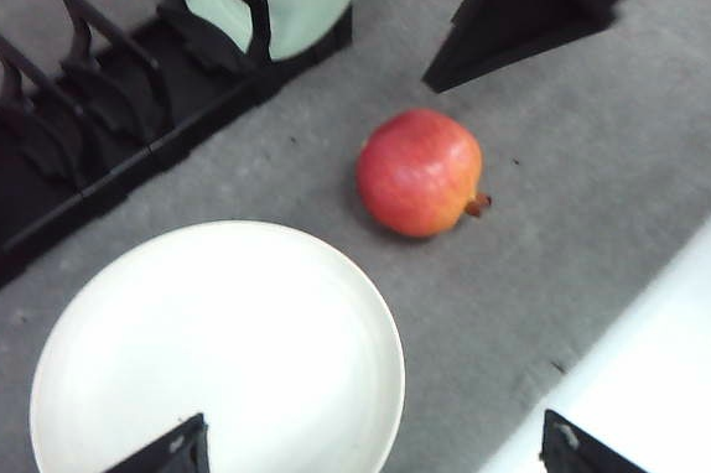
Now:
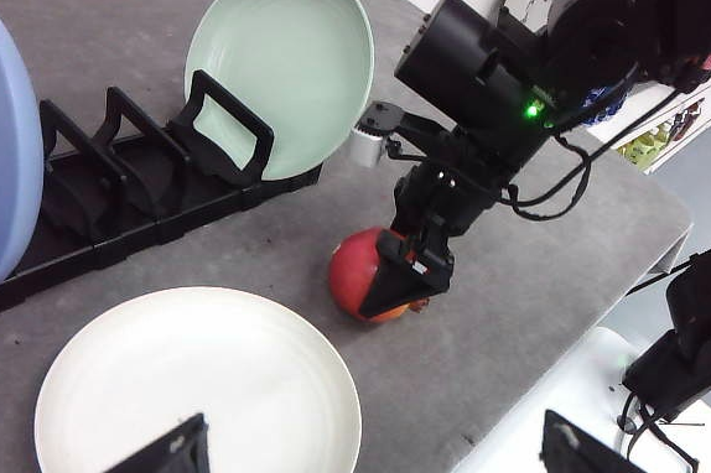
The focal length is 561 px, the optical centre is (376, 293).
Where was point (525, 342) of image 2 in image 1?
[646, 217]
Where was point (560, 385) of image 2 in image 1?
[698, 273]
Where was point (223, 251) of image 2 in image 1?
[237, 166]
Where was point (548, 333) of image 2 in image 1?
[681, 198]
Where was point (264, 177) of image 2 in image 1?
[274, 56]
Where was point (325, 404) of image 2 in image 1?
[363, 349]
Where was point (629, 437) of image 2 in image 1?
out of view
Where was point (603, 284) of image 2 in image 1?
out of view
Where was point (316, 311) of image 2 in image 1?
[354, 224]
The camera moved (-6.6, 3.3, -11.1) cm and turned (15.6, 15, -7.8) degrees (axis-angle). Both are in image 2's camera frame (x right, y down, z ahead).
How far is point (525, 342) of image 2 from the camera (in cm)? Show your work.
Same point in image 1: (646, 217)
Lens distortion: small
Without the rotation = (646, 217) rotated by (-15.6, -15, 7.8) degrees = (480, 396)
Disparity in y = 396 - 342 = 54 px
Pixels from centre = 396 - 293 = 103 px
Depth = (focal length × move down - pixels from centre × move ahead) / disparity = (561 × 3.3 - 103 × (-11.1)) / 54 = (1851.3 - (-1143.3)) / 54 = 2994.6 / 54 = 55.5 cm
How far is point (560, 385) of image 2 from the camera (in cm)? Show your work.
Same point in image 1: (698, 273)
Lens distortion: small
Without the rotation = (698, 273) rotated by (-15.6, -15, 7.8) degrees = (522, 455)
Disparity in y = 455 - 385 = 70 px
Pixels from centre = 455 - 293 = 162 px
Depth = (focal length × move down - pixels from centre × move ahead) / disparity = (561 × 3.3 - 162 × (-11.1)) / 70 = (1851.3 - (-1798.2)) / 70 = 3649.5 / 70 = 52.1 cm
